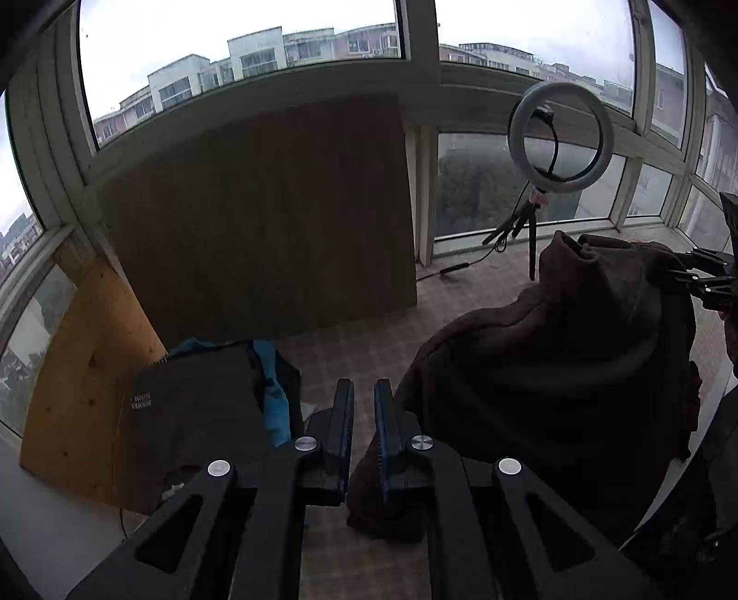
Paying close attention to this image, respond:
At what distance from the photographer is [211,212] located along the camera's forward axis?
0.37 metres

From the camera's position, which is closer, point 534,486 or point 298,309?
point 534,486

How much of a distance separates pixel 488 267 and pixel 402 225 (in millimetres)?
284

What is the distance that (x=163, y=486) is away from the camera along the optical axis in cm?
24.0

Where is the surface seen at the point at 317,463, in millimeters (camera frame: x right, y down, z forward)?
(-14, 44, 73)

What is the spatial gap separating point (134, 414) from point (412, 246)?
1.773 ft

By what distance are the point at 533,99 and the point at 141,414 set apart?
0.78m

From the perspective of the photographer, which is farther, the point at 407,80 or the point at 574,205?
the point at 574,205

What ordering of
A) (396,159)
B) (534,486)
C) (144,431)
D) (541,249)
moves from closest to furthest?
(534,486), (144,431), (396,159), (541,249)

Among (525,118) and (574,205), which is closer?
(525,118)

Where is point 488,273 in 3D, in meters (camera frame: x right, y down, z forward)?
(0.282, -0.085, 0.608)

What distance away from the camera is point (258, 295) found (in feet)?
1.56

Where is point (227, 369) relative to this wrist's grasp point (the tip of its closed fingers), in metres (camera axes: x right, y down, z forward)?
(-0.179, 0.041, 0.198)

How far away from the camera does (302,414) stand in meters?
0.42

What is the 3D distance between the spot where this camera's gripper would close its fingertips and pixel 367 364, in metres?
0.35

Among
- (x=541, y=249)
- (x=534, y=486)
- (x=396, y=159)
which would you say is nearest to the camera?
(x=534, y=486)

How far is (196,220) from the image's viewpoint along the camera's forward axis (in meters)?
0.37

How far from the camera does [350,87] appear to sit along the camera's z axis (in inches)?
12.83

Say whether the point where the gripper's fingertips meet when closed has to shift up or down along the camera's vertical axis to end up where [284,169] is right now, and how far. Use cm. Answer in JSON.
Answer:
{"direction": "up", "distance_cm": 24.1}

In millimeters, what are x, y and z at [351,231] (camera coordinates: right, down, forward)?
(-23, -128, 449)

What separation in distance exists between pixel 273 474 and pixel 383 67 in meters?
0.48

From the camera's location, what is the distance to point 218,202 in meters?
0.37

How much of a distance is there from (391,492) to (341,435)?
0.082 feet

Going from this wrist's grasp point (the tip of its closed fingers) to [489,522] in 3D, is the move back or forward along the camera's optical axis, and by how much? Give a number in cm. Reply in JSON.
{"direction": "back", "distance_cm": 7.5}

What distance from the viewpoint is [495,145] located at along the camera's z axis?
0.51m

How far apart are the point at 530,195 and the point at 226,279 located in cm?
59.7

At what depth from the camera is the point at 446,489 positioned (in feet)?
0.19
